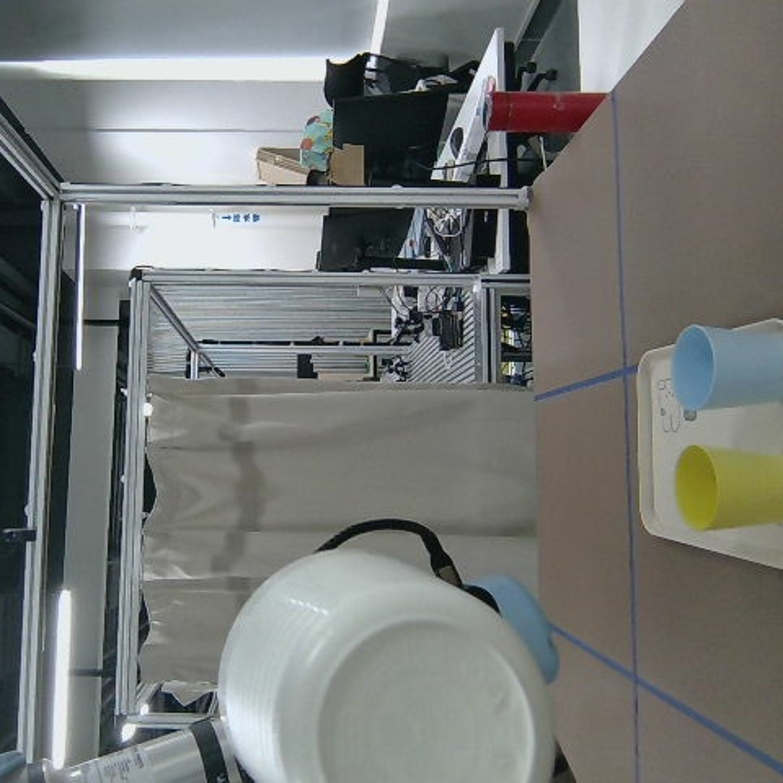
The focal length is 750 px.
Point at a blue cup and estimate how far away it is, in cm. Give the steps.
Pixel: (726, 367)
Opposite edges: (733, 331), (733, 406)
Size in pixels = 406 - 331 = 75 px
Physical size ≈ 6.5 cm
Distance = focal length · physical size / size in pixels = 750 · 6.5 / 75 = 65.0 cm
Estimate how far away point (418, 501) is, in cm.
194.9
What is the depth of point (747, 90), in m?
0.73
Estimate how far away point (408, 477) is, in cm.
195.3
